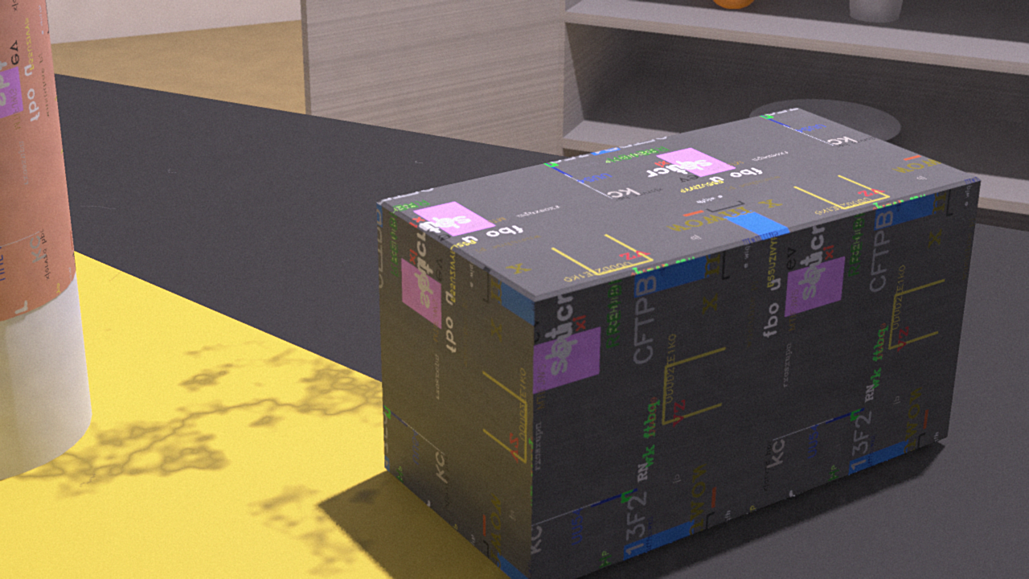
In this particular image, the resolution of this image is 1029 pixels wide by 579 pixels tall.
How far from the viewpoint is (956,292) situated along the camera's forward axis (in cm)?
38.8

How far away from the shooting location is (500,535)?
0.349 metres

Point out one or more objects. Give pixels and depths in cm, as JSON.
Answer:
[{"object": "box", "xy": [667, 334], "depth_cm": 33.9}]

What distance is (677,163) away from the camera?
38.6 cm

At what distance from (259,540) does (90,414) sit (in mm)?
74

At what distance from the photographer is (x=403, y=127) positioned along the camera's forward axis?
1925 millimetres

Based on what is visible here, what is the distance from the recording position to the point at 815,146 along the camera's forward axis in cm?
39.7

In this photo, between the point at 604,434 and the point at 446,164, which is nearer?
the point at 604,434

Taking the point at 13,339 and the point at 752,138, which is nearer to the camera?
the point at 13,339

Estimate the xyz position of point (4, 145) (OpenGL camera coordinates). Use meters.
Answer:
(-0.112, 0.032, -0.360)

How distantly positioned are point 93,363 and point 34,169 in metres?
0.086

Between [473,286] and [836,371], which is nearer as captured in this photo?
[473,286]

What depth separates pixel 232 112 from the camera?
644 mm

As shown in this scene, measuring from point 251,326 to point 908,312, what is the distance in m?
0.185

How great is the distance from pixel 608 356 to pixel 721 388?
0.114 feet

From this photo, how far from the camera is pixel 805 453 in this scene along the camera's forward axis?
0.378 meters

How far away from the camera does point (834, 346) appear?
0.371 metres

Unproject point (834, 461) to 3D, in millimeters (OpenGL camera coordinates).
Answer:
(75, -40, -385)
